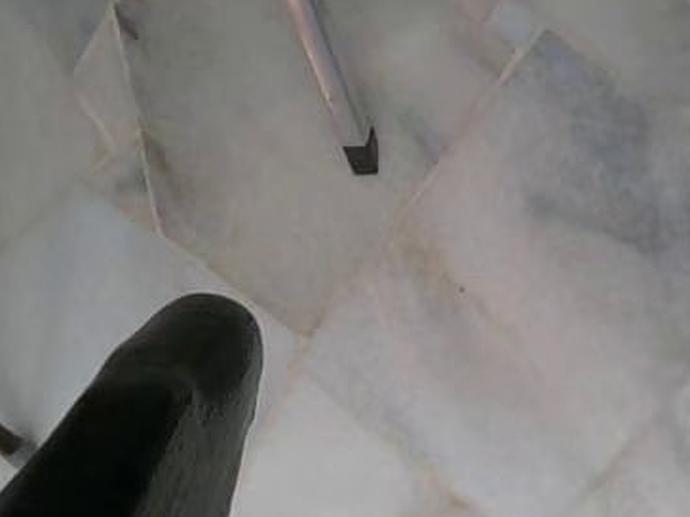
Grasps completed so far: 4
What's the distance to the marble floor located at 459,223 from the camera position? Round it.
61 cm
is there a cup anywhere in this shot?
No, there's no cup in view.
How much is the distance from the point at 540,40 to the marble floor located at 459,223? Round it.
15 cm
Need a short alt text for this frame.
Top-down view of pale marbled tiles with a black rounded shape and a black-tipped metal leg.
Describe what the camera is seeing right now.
The view looks down on pale grey and white stone-like tiles with thin, uneven joints. A rounded black shape comes in from the lower left, and a metal leg with a black end cap comes down from the top. A small part of another object shows at the left edge.
Please tell me the depth of the point at 582,324 as seen from the camera. Round it.
59 cm
What's the distance to the point at 658,299 from the camera position? Round it.
58 cm
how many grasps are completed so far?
4 grasps
